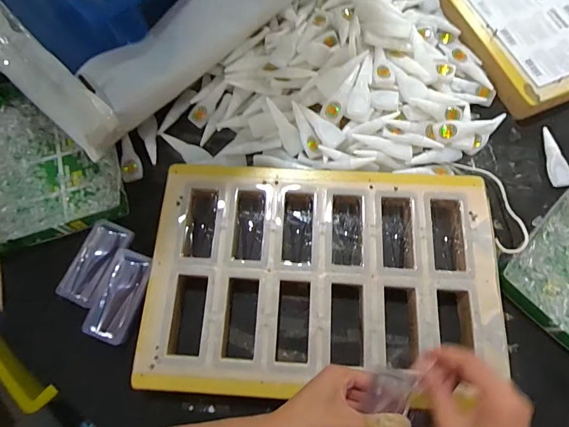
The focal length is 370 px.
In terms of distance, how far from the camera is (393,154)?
1.630 ft

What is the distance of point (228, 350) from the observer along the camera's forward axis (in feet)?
1.478

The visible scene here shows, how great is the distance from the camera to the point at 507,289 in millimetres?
440

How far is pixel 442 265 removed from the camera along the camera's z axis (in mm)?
445

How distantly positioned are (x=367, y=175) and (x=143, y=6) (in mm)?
373

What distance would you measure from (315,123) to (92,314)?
0.377 m

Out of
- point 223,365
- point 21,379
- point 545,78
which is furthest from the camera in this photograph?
point 21,379

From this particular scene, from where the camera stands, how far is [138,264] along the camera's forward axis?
0.462 metres

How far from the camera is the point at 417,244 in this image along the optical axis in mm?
452

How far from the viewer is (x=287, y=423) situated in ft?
1.070

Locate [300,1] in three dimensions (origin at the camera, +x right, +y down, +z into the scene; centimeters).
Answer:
(2.6, -34.4, 59.4)

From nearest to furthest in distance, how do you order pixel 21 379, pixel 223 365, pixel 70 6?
pixel 223 365
pixel 70 6
pixel 21 379

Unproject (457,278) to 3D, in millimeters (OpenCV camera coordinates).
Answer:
(207, 78, 438)

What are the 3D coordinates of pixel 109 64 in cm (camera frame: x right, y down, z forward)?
(-22.8, -19.4, 47.7)

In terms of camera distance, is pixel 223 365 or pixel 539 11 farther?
pixel 539 11

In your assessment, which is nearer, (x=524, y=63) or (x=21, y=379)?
(x=524, y=63)

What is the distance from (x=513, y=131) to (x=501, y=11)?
19.0 cm

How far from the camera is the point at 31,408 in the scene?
60.3cm

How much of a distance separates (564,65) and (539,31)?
6.7 centimetres

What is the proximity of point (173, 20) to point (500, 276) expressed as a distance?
54.7cm

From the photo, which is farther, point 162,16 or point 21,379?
point 21,379

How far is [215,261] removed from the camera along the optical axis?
1.488 feet

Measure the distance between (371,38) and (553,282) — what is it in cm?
41.3
